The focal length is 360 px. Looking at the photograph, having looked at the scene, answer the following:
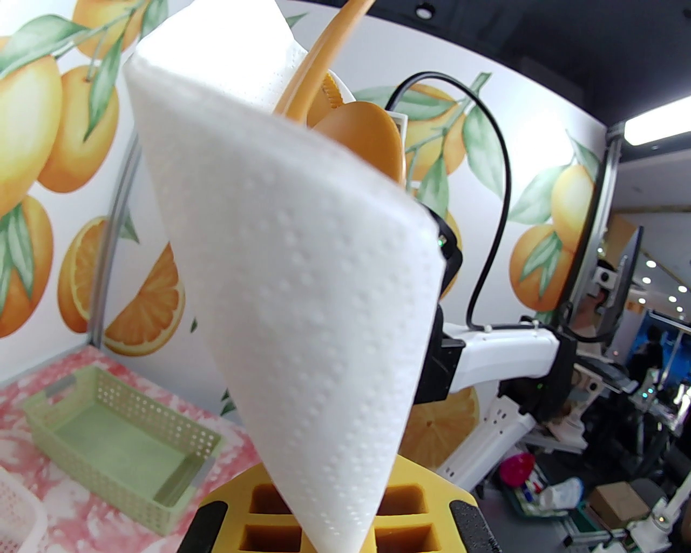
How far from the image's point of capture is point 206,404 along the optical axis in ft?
2.54

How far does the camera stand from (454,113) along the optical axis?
0.65 meters

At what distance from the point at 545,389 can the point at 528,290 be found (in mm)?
352

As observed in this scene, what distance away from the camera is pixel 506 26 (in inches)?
97.48

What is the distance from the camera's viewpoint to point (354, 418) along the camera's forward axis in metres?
0.04

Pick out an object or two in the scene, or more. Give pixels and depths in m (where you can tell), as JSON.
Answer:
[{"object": "napkin", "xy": [302, 280], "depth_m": 0.041}, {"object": "handle", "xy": [323, 48], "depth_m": 0.063}, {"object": "spoon bowl", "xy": [363, 135]}]

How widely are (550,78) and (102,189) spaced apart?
380.3 centimetres

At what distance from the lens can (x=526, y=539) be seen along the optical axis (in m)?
0.53

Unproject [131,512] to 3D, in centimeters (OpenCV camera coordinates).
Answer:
(-28.0, 32.0, 35.1)

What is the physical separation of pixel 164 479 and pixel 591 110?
4315 millimetres

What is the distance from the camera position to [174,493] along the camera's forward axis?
1.458 feet

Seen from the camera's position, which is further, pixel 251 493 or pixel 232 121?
pixel 251 493

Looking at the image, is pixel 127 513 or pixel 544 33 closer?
pixel 127 513

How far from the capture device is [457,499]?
0.06 m

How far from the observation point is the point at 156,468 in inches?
18.82

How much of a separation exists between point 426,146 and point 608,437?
3548mm

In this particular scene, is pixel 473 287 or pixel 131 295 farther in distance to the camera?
pixel 131 295

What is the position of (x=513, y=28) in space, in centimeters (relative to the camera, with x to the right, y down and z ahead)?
(166.8, -234.4, 245.7)
